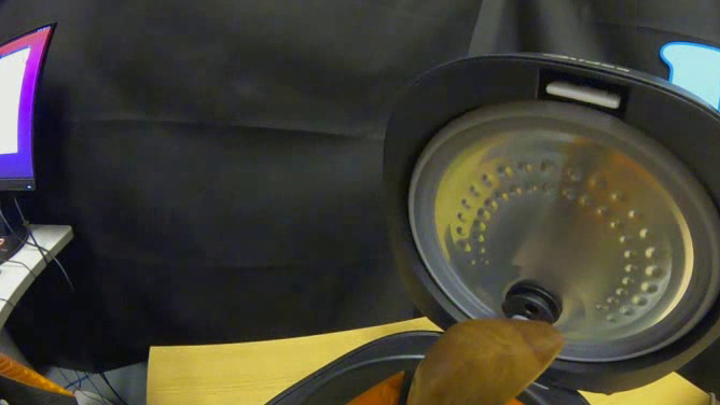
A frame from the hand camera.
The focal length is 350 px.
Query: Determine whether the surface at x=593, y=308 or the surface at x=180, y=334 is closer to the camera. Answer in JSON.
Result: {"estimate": "surface at x=593, y=308"}
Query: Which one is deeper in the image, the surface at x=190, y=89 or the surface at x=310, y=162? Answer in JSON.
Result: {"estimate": "surface at x=310, y=162"}
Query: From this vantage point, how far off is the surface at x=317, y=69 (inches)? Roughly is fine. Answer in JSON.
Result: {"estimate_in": 34}
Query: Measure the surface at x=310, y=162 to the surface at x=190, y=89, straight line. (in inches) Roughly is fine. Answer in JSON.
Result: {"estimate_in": 16}
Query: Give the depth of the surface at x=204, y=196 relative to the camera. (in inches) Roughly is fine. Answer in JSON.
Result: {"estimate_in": 36}
